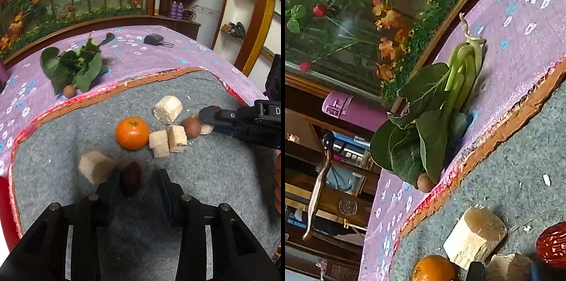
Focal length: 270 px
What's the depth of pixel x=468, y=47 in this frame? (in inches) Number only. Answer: 14.0
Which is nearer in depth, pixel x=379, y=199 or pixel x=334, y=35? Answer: pixel x=379, y=199
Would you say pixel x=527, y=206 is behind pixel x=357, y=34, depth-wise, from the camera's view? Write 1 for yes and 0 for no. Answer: 0
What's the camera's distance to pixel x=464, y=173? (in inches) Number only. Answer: 8.6
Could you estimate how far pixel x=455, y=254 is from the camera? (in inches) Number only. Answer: 5.8
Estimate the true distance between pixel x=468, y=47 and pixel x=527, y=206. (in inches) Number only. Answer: 10.6
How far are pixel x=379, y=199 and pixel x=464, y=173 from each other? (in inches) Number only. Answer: 20.0
